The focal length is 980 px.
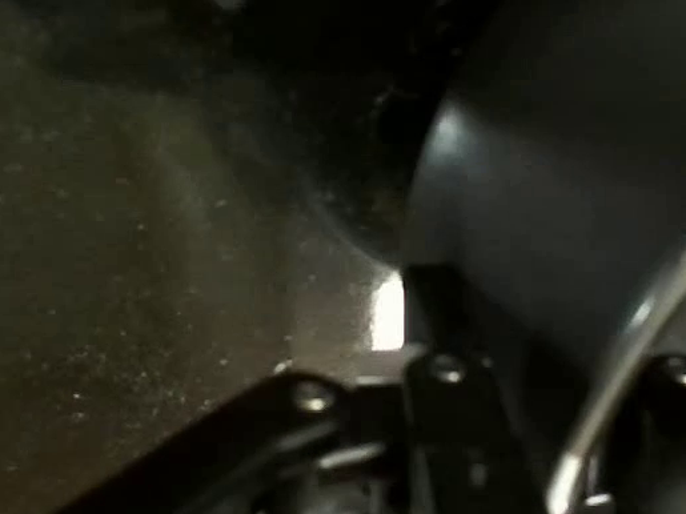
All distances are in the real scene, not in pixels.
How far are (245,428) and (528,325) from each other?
49mm

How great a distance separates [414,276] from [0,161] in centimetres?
8.2

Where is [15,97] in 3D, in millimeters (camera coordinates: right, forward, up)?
(-60, 177, 29)

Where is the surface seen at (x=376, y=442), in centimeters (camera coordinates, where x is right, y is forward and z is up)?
(0.4, 12.2, -2.3)

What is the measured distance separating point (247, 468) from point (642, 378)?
55 mm

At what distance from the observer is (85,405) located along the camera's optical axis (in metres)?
0.23

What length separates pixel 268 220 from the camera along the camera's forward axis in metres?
0.22

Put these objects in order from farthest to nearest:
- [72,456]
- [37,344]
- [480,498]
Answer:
[72,456] > [37,344] > [480,498]

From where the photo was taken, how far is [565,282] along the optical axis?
0.438ft

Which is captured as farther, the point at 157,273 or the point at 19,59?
the point at 157,273

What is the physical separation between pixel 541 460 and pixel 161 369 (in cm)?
12.1

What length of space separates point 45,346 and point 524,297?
0.390 ft

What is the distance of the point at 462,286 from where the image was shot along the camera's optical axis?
6.12 inches

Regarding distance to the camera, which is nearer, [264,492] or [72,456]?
[264,492]

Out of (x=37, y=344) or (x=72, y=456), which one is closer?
(x=37, y=344)

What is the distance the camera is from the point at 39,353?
215 mm

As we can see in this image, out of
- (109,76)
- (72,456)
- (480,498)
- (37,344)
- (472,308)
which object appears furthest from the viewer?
(72,456)

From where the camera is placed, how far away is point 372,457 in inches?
4.79

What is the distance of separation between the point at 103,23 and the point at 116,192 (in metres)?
0.04

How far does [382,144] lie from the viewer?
0.22 m

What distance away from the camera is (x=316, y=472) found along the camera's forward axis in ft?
0.38

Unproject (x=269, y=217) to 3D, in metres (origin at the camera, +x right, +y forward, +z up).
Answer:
(-0.017, 0.218, 0.009)

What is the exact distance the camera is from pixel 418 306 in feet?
0.52
